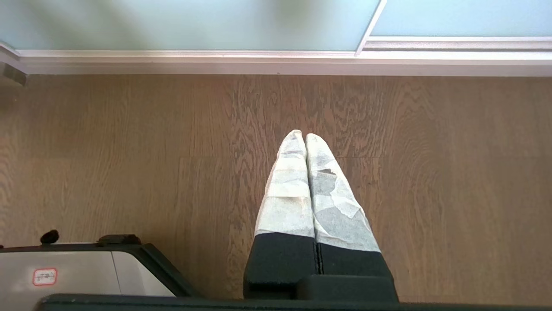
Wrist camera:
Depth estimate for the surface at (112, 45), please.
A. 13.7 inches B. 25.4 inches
B. 25.4 inches
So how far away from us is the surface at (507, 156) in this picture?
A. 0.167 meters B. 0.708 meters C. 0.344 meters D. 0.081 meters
B. 0.708 meters
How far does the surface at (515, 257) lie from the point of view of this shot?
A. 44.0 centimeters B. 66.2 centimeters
B. 66.2 centimeters
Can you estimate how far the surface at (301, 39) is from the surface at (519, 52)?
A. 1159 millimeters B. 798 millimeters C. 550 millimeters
C. 550 millimeters
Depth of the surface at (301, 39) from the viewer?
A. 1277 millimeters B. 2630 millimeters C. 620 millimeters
C. 620 millimeters
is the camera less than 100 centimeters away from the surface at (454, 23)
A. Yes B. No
A. Yes
